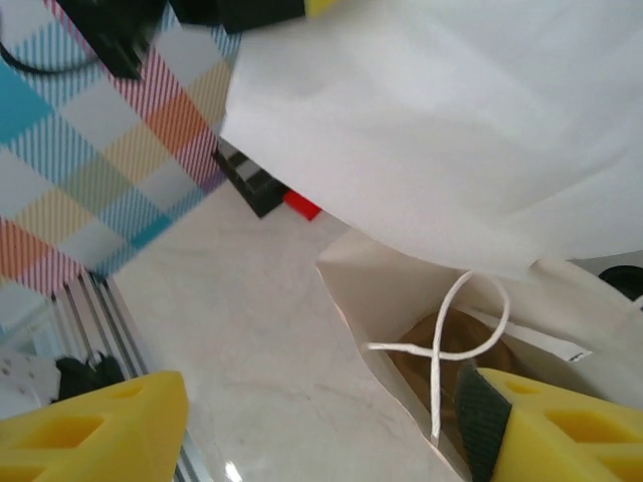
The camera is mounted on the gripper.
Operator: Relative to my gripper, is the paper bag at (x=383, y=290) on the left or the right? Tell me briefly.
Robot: Right.
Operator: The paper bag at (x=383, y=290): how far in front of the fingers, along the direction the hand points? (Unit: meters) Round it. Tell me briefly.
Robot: Around 0.22 m to go.
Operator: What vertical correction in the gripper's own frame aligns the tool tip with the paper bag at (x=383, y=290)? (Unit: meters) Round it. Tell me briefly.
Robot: The gripper should go 0.11 m down.
